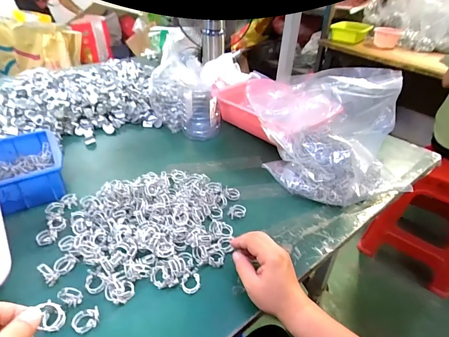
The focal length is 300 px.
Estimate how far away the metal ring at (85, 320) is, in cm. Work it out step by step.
Opposite edges: (71, 325), (99, 316)
True span ≈ 3.7 cm
Apparent span = √((99 - 71)² + (325 - 316)²) = 29 px
Depth = focal length × true span / apparent span = 300 × 3.7 / 29 = 38.3 cm
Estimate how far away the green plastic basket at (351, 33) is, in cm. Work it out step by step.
Opposite edges: (330, 26), (369, 31)
True span ≈ 22.8 cm
Apparent span = √((369 - 330)² + (31 - 26)²) = 39 px
Depth = focal length × true span / apparent span = 300 × 22.8 / 39 = 175.4 cm
